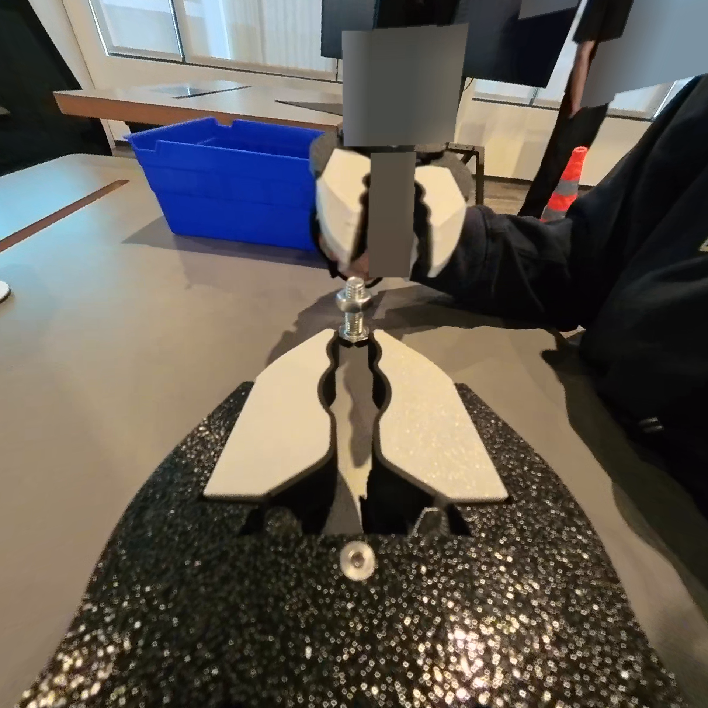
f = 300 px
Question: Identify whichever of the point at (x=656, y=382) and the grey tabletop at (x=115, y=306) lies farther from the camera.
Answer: the grey tabletop at (x=115, y=306)

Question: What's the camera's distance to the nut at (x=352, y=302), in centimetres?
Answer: about 11.5 centimetres

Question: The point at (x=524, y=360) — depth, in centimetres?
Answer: about 26.8 centimetres

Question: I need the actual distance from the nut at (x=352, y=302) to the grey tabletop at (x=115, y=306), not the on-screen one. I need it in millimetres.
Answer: about 264 millimetres

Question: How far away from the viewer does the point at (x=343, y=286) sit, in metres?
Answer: about 0.331 metres

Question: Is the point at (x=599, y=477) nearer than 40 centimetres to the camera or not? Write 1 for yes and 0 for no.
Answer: 1

